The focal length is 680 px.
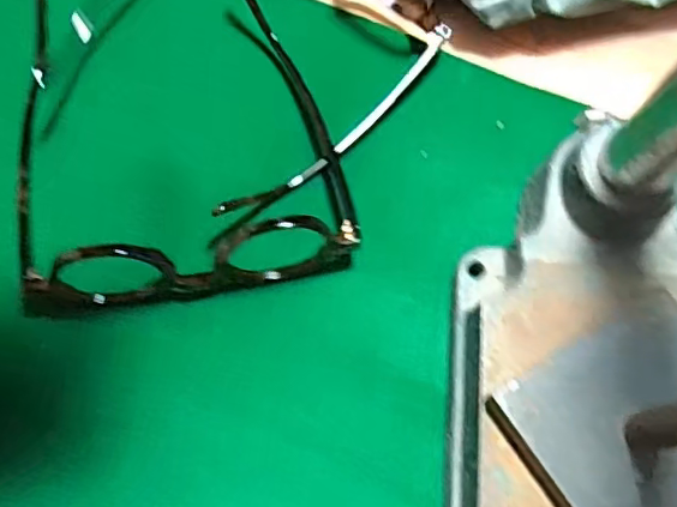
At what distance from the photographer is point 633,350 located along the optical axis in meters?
0.253

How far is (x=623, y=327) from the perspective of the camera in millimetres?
255

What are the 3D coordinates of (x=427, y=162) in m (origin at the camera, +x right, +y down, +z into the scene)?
(0.041, -0.042, 0.317)

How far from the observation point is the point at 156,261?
261 mm

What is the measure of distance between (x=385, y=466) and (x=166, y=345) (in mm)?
101

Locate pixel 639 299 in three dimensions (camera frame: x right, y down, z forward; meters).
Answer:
(0.113, 0.017, 0.264)

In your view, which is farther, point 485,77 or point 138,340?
point 485,77

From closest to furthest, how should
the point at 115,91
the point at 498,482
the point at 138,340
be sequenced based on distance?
1. the point at 498,482
2. the point at 138,340
3. the point at 115,91

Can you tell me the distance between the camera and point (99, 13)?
1.060ft

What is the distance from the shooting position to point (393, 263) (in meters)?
0.299

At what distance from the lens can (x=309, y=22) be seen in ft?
1.101

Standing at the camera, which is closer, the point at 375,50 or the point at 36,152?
the point at 36,152

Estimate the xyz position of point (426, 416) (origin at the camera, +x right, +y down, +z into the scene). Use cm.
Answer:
(3.5, 6.6, 27.6)

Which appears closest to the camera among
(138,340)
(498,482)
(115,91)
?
(498,482)

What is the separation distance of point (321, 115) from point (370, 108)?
26mm

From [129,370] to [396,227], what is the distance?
13.0 cm

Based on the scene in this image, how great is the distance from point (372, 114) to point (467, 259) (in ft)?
0.264

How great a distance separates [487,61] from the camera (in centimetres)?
34.8

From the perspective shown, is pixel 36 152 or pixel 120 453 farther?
pixel 36 152

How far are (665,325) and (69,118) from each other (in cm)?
26.3

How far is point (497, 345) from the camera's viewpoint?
25.8 centimetres

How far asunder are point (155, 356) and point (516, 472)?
0.480ft

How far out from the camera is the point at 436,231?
0.305m
